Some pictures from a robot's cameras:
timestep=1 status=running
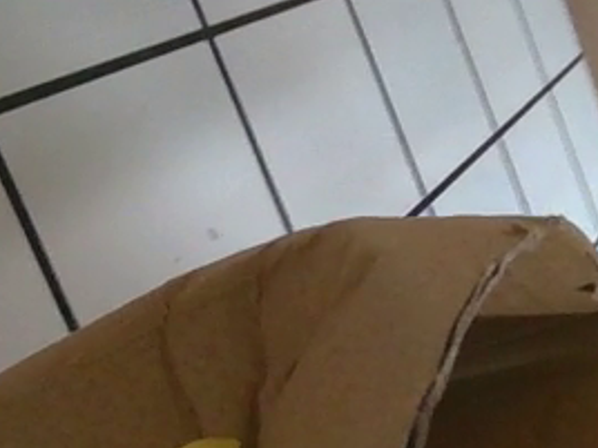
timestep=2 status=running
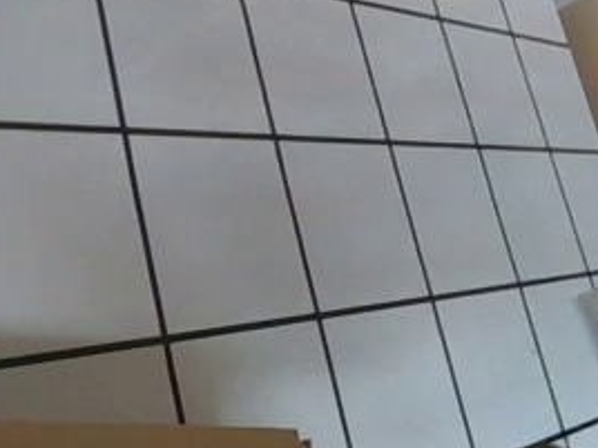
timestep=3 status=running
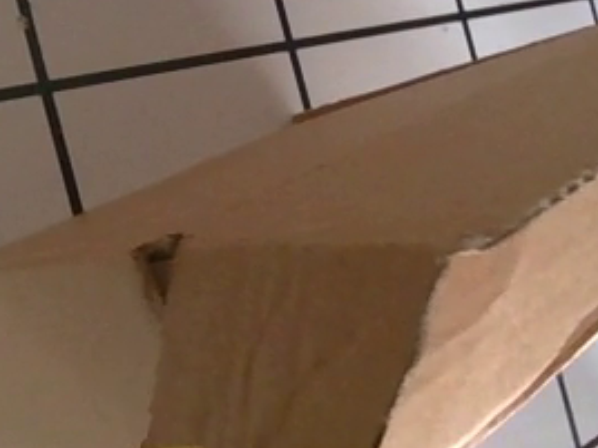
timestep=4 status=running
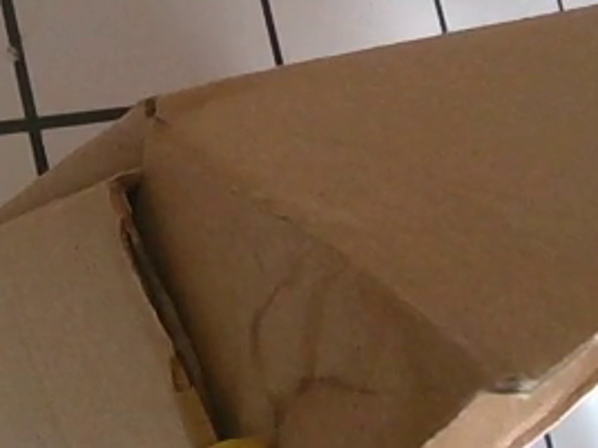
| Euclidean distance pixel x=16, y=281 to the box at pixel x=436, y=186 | 63 millimeters |
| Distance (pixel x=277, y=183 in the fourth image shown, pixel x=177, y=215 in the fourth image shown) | 15 millimeters |
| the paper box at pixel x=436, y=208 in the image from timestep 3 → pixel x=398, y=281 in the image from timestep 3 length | 13 millimeters |
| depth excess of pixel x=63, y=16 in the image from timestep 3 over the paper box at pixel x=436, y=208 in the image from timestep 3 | 187 millimeters |
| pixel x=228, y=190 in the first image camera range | 283 millimeters |
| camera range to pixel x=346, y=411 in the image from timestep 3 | 78 millimeters |
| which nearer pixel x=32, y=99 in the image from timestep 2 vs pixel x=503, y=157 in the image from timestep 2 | pixel x=32, y=99 in the image from timestep 2 |
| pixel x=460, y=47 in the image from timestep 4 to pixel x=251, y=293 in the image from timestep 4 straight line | 59 millimeters |
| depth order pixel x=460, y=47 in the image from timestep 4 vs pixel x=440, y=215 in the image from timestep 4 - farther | pixel x=460, y=47 in the image from timestep 4 |
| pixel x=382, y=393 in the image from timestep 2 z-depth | 485 millimeters |
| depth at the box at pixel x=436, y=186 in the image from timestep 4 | 92 millimeters |
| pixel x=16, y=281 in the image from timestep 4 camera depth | 123 millimeters |
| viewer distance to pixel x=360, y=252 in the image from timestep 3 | 81 millimeters |
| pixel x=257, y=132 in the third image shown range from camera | 315 millimeters |
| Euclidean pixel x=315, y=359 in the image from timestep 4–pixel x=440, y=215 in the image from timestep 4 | 19 millimeters |
